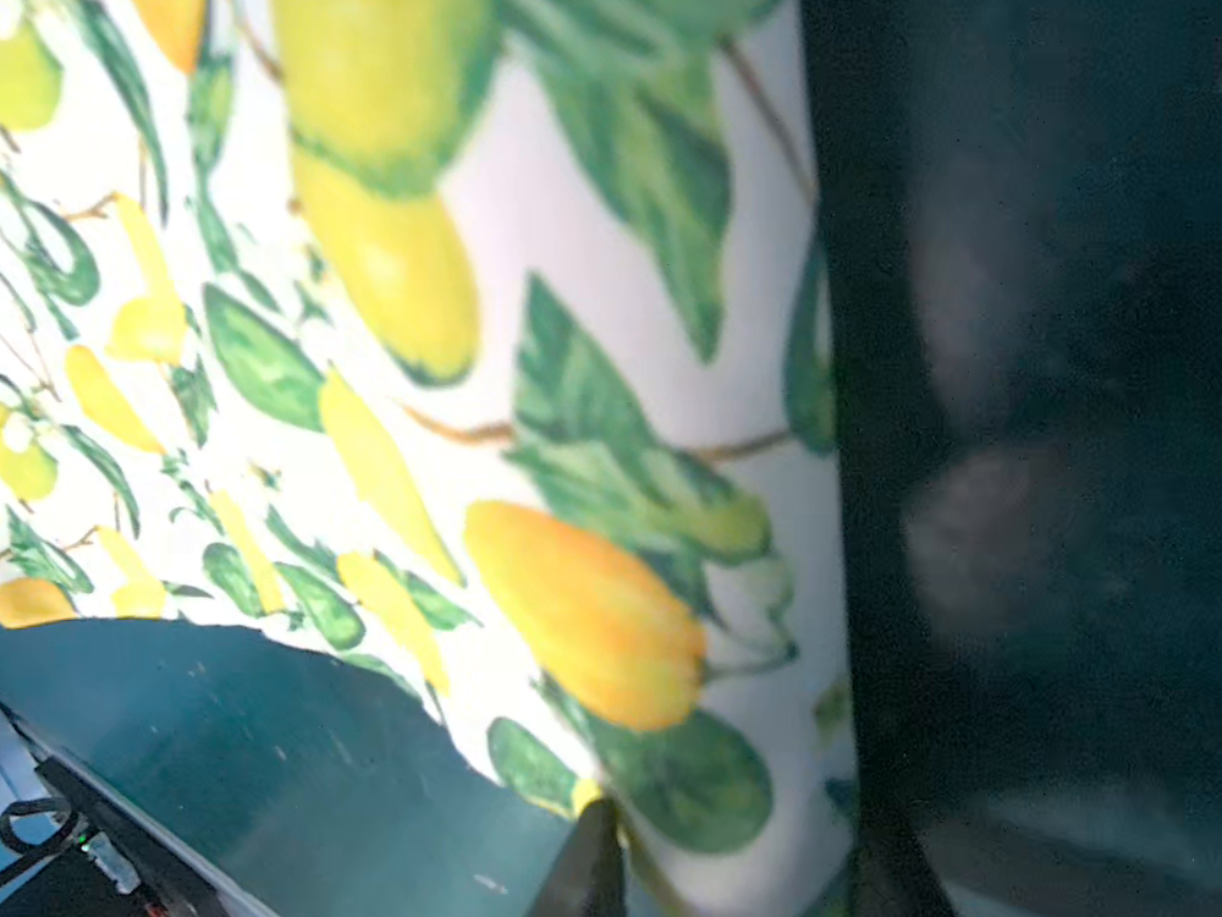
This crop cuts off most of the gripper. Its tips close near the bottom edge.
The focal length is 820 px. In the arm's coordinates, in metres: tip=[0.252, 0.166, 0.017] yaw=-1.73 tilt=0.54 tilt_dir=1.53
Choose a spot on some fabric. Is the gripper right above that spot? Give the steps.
Fabric: pixel (197, 72)
Going straight down, the gripper lands at: (710, 842)
Offset right in the picture ≈ -0.053 m
Offset up in the picture ≈ 0.076 m
Picture right, in the arm's axes = (cos(yaw), sin(yaw)) = (cos(-1.73), sin(-1.73)) = (-0.159, -0.987)
Picture up, in the arm's axes = (-sin(yaw), cos(yaw)) = (0.987, -0.159)
Move = offset right × picture right + offset up × picture up = -0.053 × (-0.159, -0.987) + 0.076 × (0.987, -0.159) = (0.083, 0.040) m
Target = tip + move = (0.252, 0.166) + (0.083, 0.040) = (0.335, 0.206) m
Length of the move = √(0.083² + 0.040²) = 0.092 m
Lined up (within 0.02 m)? 0.092 ≥ 0.02, so no
